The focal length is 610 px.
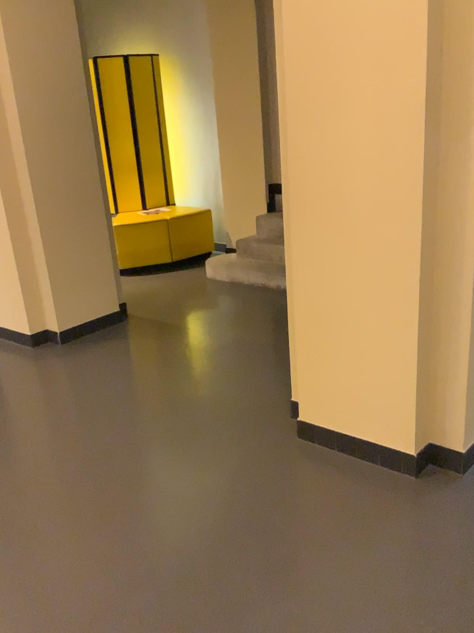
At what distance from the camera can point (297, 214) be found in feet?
7.76

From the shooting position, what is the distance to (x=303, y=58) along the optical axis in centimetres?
216

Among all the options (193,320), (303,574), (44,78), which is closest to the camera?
(303,574)

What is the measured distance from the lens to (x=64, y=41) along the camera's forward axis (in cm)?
379

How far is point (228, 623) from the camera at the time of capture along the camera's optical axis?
5.76 ft

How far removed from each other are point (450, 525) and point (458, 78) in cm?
147

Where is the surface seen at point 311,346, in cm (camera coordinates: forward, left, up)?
(250, -31, -12)

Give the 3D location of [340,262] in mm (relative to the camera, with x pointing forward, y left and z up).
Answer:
(2332, -392, 202)

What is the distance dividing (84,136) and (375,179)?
96.9 inches

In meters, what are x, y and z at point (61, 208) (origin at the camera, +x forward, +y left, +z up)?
(3.98, 1.14, 0.70)

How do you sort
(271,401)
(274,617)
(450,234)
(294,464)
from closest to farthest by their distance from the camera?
1. (274,617)
2. (450,234)
3. (294,464)
4. (271,401)

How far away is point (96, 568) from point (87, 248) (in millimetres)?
2568

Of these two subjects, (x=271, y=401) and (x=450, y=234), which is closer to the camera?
(x=450, y=234)

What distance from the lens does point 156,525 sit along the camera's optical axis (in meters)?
2.21

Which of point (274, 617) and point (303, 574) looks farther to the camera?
point (303, 574)

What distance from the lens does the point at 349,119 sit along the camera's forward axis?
6.99 ft

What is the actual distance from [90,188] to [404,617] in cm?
324

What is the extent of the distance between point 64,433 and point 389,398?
60.6 inches

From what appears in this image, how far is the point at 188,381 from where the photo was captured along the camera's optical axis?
3.39m

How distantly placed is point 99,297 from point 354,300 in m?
2.45

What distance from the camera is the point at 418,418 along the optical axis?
2.34m

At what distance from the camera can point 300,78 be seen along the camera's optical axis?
7.22 feet

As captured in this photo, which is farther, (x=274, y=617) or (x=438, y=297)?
(x=438, y=297)
